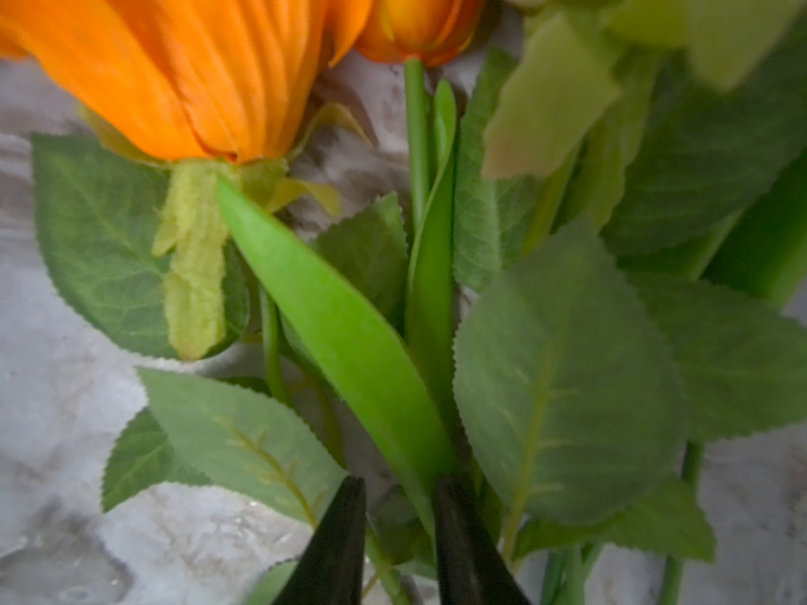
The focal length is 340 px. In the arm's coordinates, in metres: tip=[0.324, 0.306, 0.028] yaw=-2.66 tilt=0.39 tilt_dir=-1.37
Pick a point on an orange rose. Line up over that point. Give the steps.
Orange rose: at (177, 68)
Going straight down, the gripper lands at: (400, 470)
Offset right in the image ≈ -0.042 m
Offset up in the image ≈ 0.091 m
Image right, in the arm's axes = (cos(yaw), sin(yaw)) = (cos(-2.66), sin(-2.66)) = (-0.886, -0.463)
Image up, in the arm's axes = (-sin(yaw), cos(yaw)) = (0.463, -0.886)
Move = offset right · image right + offset up · image up = -0.042 · (-0.886, -0.463) + 0.091 · (0.463, -0.886) = (0.079, -0.061) m
Target = tip + move = (0.324, 0.306) + (0.079, -0.061) = (0.403, 0.245) m
Length of the move = √(0.079² + (-0.061)²) = 0.100 m
Lined up before moving (within 0.02 m)? 0.100 ≥ 0.02, so no
